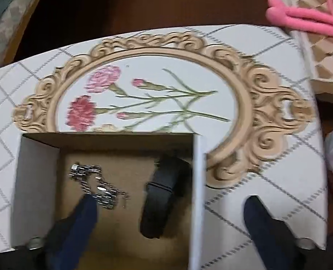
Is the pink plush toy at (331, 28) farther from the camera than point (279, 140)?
Yep.
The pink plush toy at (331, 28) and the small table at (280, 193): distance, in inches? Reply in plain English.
Between the pink plush toy at (331, 28) and the small table at (280, 193), the distance is 22.1 in.
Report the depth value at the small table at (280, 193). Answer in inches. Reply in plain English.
The distance from the camera to the small table at (280, 193) is 7.9 in.
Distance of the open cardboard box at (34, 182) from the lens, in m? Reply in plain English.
The open cardboard box at (34, 182) is at a depth of 0.206 m.
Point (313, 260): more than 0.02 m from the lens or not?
Yep.
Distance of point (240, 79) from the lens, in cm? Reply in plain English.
The range from the camera to point (240, 79) is 23.8 cm.
